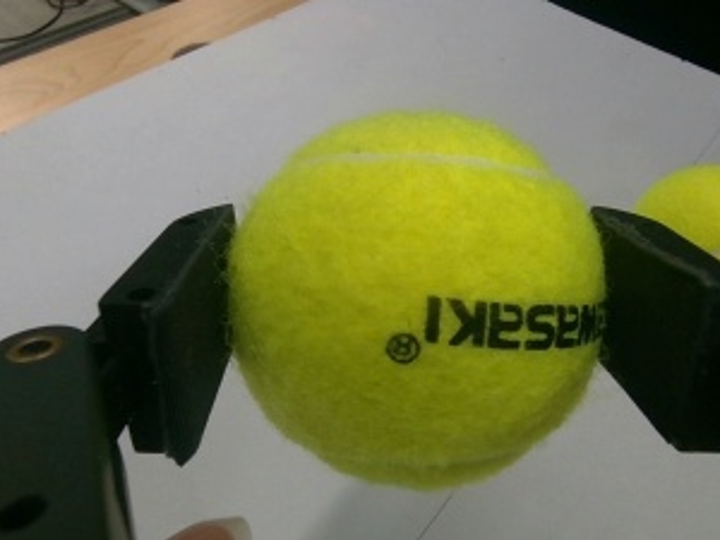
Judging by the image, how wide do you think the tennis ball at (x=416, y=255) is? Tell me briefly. The tennis ball at (x=416, y=255) has a width of 7 centimetres.
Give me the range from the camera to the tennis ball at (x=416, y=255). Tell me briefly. From where the picture was taken, the tennis ball at (x=416, y=255) is about 8 centimetres away.
